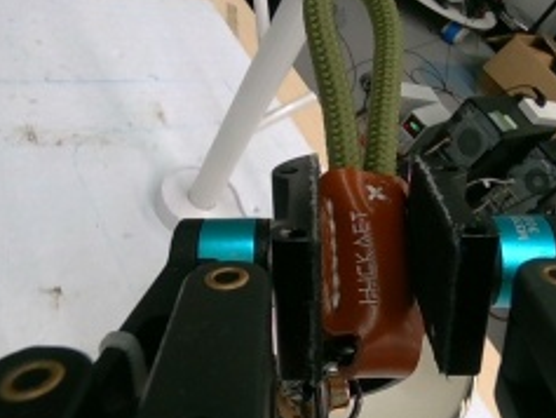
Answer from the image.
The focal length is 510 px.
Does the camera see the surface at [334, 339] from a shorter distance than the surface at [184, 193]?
Yes

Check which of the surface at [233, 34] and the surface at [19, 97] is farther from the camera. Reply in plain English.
The surface at [233, 34] is the more distant one.

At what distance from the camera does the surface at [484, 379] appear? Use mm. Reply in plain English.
I'd estimate 386 mm.

